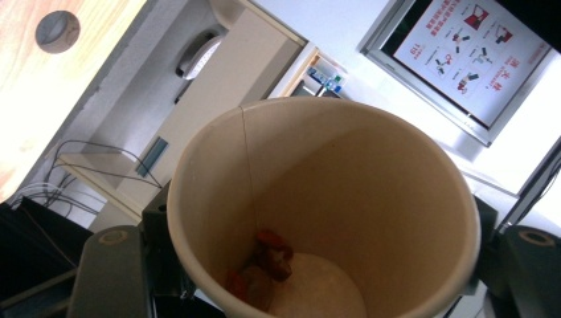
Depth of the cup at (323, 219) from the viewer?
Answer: about 138 millimeters
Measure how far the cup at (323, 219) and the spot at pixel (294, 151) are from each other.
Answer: about 42 millimeters
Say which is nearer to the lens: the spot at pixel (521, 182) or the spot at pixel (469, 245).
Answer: the spot at pixel (469, 245)
